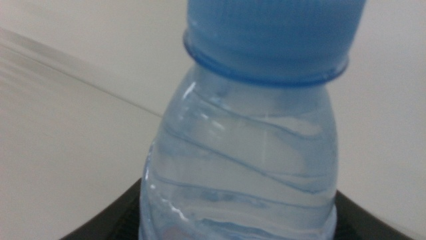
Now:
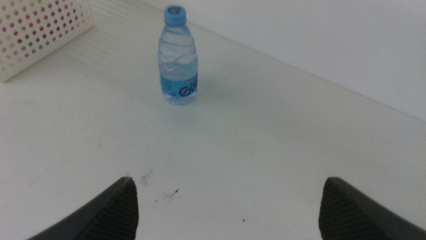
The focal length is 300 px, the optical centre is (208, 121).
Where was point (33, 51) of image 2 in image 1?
out of view
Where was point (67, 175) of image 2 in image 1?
out of view
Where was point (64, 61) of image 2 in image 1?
out of view
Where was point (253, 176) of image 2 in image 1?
out of view
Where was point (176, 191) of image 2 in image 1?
out of view
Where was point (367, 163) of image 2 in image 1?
out of view
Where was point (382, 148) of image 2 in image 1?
out of view
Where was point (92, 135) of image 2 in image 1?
out of view
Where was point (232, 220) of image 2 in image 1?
out of view
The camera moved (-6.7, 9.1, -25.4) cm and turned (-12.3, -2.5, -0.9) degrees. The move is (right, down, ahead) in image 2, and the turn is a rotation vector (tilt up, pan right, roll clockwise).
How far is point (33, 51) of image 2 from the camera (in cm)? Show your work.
In image 1: out of view, so can't triangulate
Depth by eye ≈ 56.0 cm
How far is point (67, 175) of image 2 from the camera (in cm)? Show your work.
In image 1: out of view, so can't triangulate
Depth by eye ≈ 43.1 cm
